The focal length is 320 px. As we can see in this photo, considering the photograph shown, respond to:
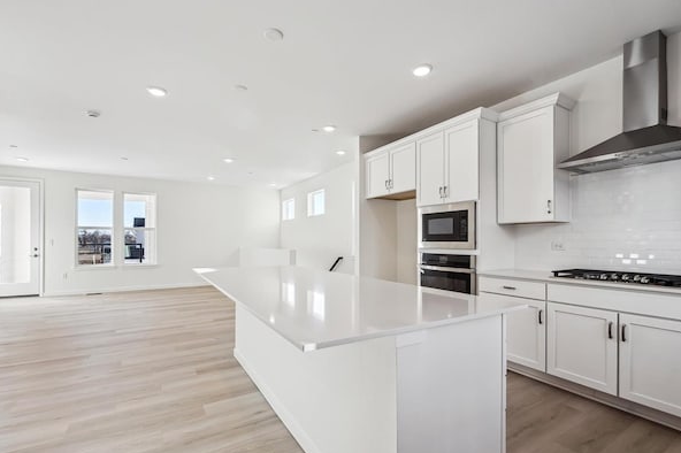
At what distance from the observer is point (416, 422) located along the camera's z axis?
1.18 m

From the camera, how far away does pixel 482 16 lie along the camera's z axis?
6.58 ft

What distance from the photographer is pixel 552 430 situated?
1.95 m

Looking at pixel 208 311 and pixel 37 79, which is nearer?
pixel 37 79

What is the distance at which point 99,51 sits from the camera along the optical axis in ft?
7.43

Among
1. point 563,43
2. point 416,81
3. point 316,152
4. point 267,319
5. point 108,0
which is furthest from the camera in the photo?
point 316,152

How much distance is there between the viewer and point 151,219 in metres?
7.29

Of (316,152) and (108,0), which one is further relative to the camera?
(316,152)

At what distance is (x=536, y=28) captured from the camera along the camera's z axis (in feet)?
6.99

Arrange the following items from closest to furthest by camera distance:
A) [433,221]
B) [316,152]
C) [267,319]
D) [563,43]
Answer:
[267,319]
[563,43]
[433,221]
[316,152]

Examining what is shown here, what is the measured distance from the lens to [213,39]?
85.7 inches

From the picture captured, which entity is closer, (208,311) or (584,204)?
(584,204)

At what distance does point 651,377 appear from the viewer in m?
2.01

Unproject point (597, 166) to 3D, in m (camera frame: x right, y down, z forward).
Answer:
(1.94, -0.45, 2.52)

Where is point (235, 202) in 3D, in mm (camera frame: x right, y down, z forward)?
(-2697, -595, 8147)

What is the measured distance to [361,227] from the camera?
13.7 ft

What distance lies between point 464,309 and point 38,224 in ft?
26.4

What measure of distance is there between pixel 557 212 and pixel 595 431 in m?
1.54

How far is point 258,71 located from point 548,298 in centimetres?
287

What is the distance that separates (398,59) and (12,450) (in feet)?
11.4

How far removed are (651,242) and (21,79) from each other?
505 centimetres

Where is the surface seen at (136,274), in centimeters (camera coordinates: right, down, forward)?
(-457, 107, 703)

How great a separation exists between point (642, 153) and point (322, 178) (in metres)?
4.97
